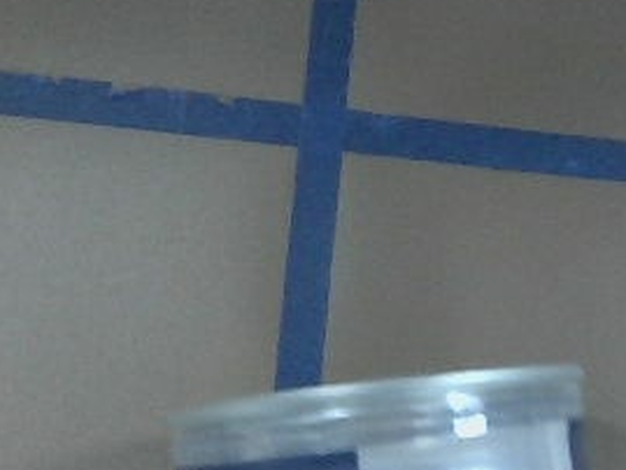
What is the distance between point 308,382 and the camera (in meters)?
0.236

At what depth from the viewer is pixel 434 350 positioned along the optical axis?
23.7cm

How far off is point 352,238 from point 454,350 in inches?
1.32

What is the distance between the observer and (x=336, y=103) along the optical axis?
0.810 feet

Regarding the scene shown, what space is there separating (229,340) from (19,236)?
49mm

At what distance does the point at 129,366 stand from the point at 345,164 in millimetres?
64

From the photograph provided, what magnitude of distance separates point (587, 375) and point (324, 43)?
3.76 inches

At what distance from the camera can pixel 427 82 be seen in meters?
0.247

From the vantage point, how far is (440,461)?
0.162 metres

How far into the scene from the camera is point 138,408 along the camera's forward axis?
0.237m

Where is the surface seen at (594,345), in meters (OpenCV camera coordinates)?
(0.063, 0.025, 0.236)

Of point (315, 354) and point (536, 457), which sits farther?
point (315, 354)

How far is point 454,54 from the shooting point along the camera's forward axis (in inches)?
9.77

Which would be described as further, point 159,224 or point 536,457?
point 159,224

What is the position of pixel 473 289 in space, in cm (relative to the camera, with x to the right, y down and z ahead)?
(3.6, 1.2, 23.9)

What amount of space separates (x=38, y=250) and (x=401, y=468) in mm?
113

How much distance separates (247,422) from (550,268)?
0.094m

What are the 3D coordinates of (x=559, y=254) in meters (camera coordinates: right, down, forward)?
(0.055, 0.004, 0.240)

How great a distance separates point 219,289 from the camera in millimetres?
241

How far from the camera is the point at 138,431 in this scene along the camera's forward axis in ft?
0.774

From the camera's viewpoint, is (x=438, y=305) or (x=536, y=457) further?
(x=438, y=305)
